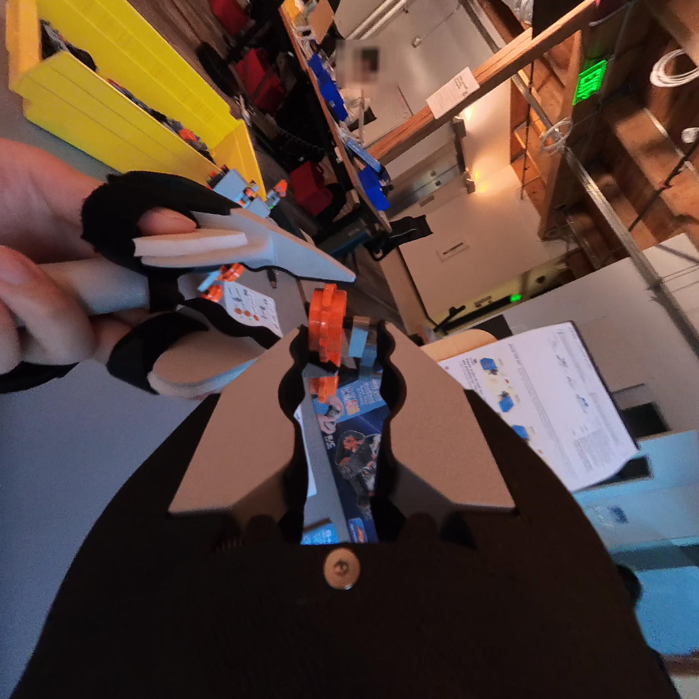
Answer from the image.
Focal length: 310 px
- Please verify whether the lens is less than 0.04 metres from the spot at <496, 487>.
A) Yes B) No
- B
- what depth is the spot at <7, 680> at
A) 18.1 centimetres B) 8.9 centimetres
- A
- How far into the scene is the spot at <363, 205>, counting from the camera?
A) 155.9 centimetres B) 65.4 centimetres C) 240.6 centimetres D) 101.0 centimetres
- C
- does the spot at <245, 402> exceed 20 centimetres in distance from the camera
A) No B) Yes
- A
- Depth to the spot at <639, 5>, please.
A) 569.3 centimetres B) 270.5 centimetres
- B
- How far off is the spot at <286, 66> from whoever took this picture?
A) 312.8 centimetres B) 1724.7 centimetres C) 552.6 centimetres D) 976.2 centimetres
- A
